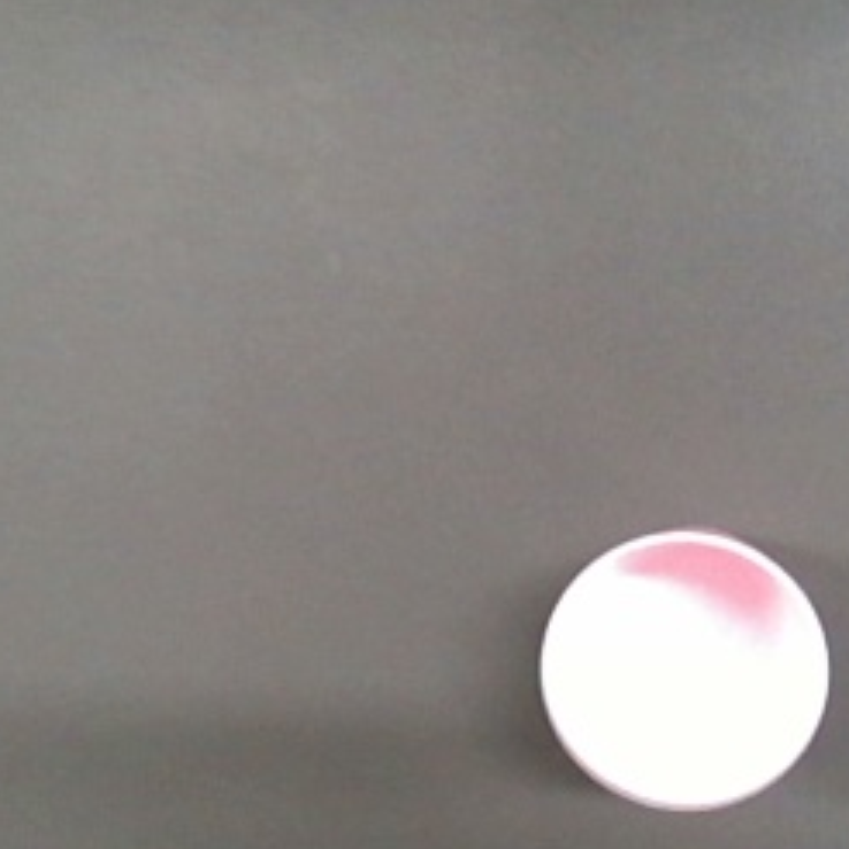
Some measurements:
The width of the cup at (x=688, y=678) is 8.1 centimeters.
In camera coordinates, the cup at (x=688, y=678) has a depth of 39.1 centimeters.
